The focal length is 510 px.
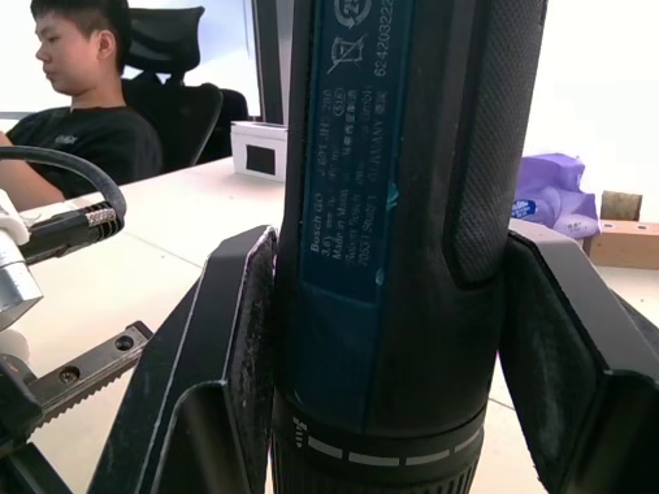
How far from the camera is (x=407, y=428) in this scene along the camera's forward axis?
0.260 feet

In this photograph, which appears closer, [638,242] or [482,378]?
[482,378]

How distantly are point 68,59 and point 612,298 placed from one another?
1148 mm

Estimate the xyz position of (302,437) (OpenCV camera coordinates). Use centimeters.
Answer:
(-0.5, 3.2, 8.6)

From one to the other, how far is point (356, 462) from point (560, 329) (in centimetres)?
3.8

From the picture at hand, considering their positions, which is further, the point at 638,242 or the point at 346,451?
the point at 638,242

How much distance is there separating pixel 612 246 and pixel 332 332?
474mm

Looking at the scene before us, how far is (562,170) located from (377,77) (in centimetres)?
45.3

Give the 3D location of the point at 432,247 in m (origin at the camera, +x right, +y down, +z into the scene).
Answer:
(0.014, 0.000, 0.069)

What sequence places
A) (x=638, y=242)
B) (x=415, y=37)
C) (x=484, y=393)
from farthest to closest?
1. (x=638, y=242)
2. (x=484, y=393)
3. (x=415, y=37)

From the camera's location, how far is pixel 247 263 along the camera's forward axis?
7.5cm

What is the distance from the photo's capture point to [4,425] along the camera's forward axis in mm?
121

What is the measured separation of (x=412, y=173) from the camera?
0.066m

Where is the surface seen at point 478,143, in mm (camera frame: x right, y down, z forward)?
(19, -13, 66)

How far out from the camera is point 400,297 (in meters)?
0.071

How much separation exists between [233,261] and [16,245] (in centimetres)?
6.1

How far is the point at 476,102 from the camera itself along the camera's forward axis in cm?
6.4

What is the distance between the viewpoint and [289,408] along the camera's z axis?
86 mm

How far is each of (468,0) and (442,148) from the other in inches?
0.71

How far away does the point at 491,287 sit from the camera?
76 mm

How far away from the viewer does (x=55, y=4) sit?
95.7 cm

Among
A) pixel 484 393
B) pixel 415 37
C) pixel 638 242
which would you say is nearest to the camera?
pixel 415 37

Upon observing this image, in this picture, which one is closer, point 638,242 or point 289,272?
point 289,272
